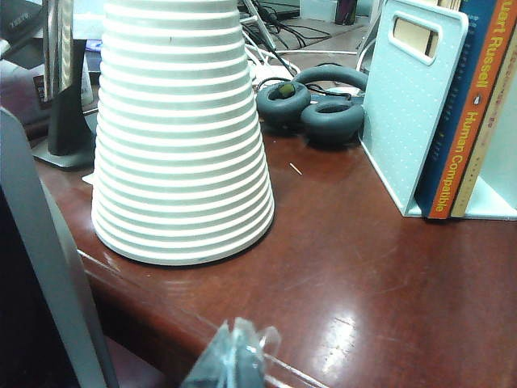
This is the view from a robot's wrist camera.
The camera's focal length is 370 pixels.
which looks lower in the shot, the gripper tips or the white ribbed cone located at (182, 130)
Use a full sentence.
In the shot, the gripper tips appear lower than the white ribbed cone located at (182, 130).
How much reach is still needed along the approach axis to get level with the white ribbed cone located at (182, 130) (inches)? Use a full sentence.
The remaining forward travel before the fingers are even with the white ribbed cone located at (182, 130) is 7.4 inches.
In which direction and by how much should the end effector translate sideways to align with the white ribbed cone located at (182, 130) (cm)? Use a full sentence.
The left-right offset of the white ribbed cone located at (182, 130) with respect to the end effector is 5.2 centimetres left.
